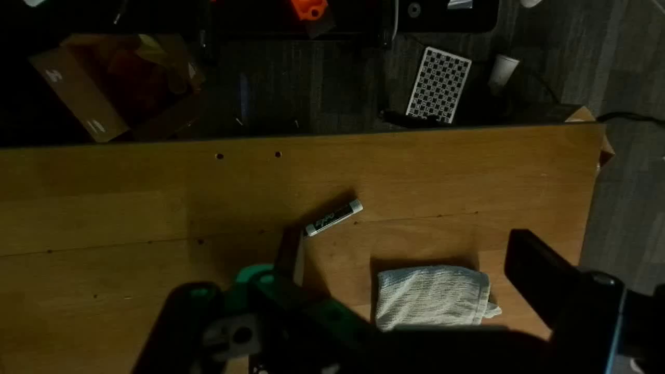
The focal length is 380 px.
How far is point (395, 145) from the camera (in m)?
0.581
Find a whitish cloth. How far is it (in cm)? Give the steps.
Position in the image: (430, 295)
Edges: (378, 300), (489, 292)
Size in pixels = √((489 - 378)² + (300 - 292)²) = 111 px
True size ≈ 19.4 cm
Depth = focal length · true size / size in pixels = 380 · 19.4 / 111 = 66.4 cm
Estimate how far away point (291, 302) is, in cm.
10.0
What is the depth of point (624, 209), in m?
1.866
